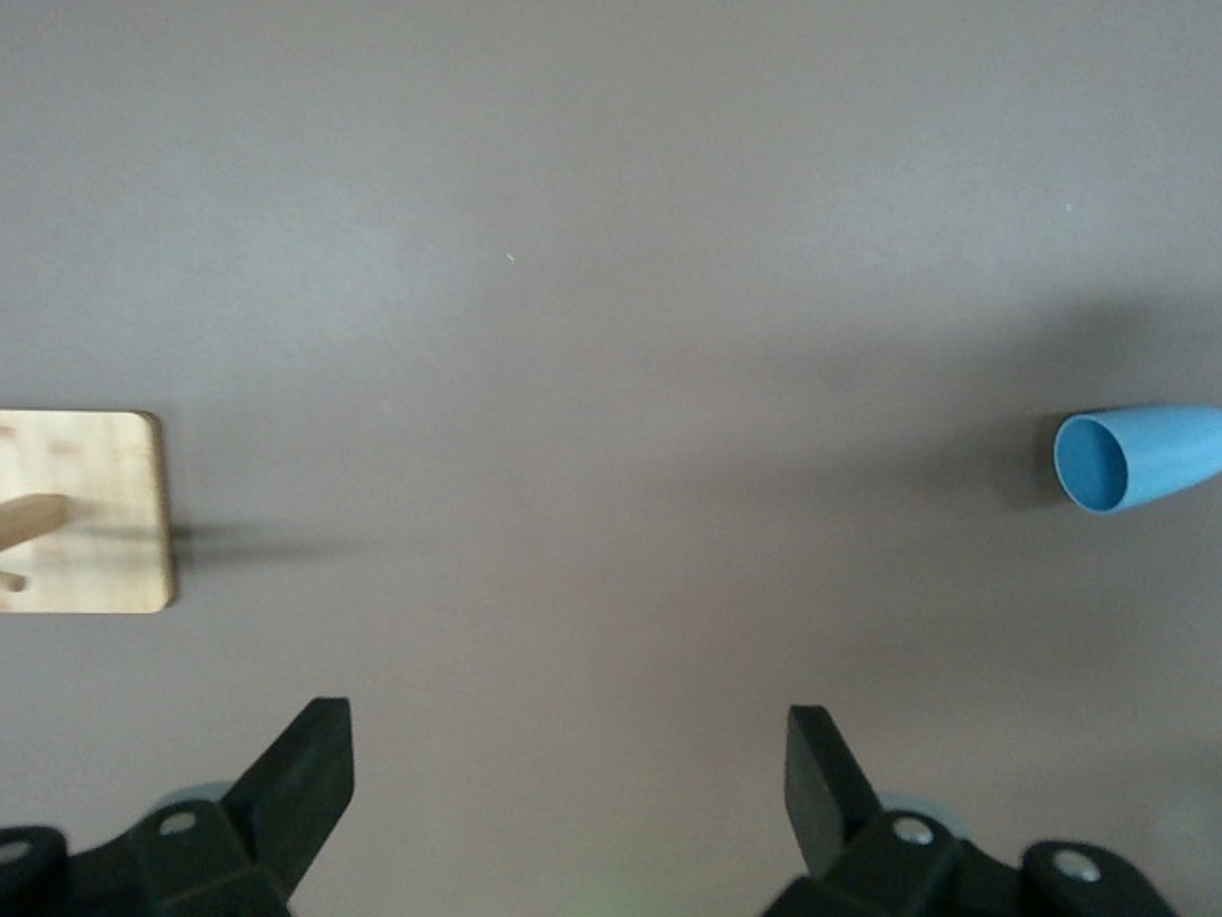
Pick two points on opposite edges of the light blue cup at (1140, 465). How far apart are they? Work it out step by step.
Physical size ≈ 7.4 cm
Edges: (1134, 407), (1145, 502)
Size in the image = √((1145 − 1134)² + (502 − 407)²) = 96 px
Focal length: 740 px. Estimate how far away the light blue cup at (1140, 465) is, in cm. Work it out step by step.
Depth = focal length × physical size / size in the image = 740 × 7.4 / 96 = 57.0 cm
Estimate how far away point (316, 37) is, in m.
0.518
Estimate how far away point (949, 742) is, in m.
0.662
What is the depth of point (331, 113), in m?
0.528
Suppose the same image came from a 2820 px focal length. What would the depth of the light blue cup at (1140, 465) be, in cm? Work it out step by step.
Depth = focal length × physical size / size in the image = 2820 × 7.4 / 96 = 217.4 cm
